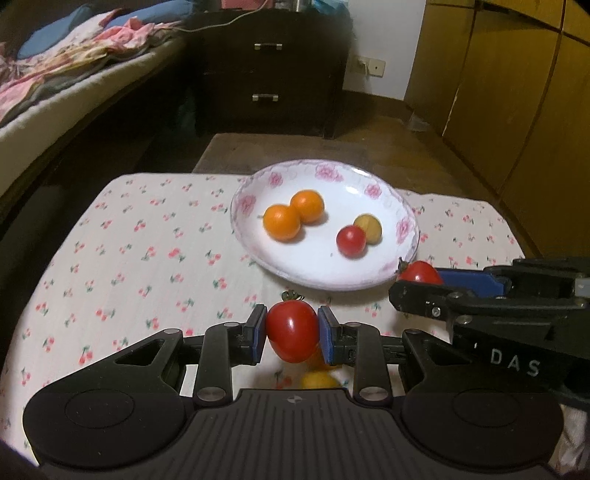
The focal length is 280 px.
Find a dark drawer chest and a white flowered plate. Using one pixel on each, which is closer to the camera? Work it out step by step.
Dark drawer chest: at (269, 70), depth: about 81.4 cm
White flowered plate: at (369, 185), depth: about 31.2 cm
Comparison: 31.2 < 81.4
Closer: white flowered plate
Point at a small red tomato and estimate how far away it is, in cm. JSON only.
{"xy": [351, 241], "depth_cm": 24.7}
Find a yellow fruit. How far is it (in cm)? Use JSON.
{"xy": [370, 226], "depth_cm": 26.0}
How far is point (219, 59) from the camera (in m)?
0.76
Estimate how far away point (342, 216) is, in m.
0.30
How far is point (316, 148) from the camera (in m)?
0.44
